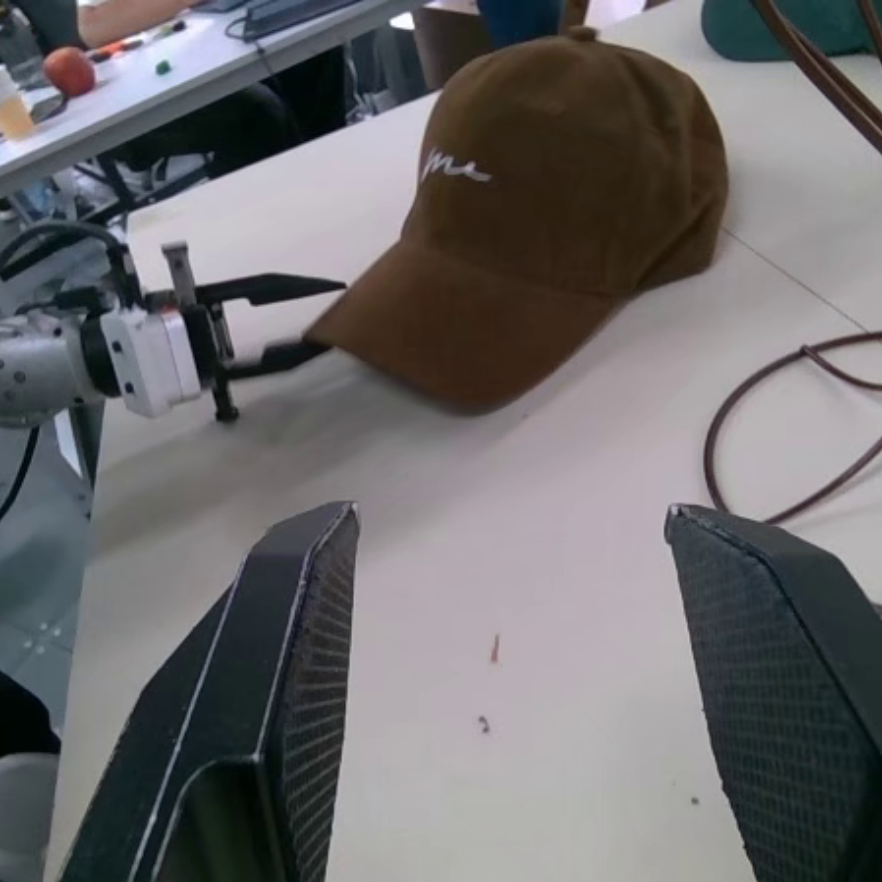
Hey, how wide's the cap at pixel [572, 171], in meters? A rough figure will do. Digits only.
0.15
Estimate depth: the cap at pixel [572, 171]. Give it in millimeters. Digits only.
413
